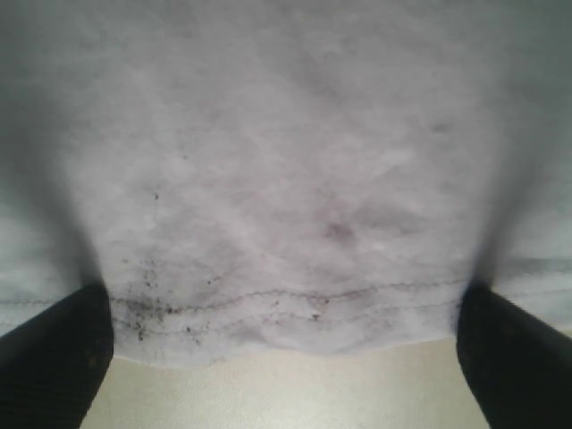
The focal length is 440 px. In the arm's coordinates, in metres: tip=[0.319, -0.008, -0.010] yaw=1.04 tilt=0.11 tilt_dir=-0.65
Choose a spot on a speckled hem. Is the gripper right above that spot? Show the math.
Speckled hem: at (286, 303)
Going straight down, the gripper lands at: (289, 312)
Error right in the image ~ -0.001 m
Error up in the image ~ 0.003 m
Image right, in the arm's axes = (cos(yaw), sin(yaw)) = (cos(1.04), sin(1.04)) = (0.506, 0.862)
Image up, in the arm's axes = (-sin(yaw), cos(yaw)) = (-0.862, 0.506)
Move = error right * image right + error up * image up = -0.001 * (0.506, 0.862) + 0.003 * (-0.862, 0.506) = (-0.003, 0.001) m
Target = tip + move = (0.319, -0.008) + (-0.003, 0.001) = (0.316, -0.007) m
Distance to move = sqrt((-0.003)**2 + 0.001**2) = 0.003 m
Lined up (within 0.02 m)? 0.003 < 0.02, so yes
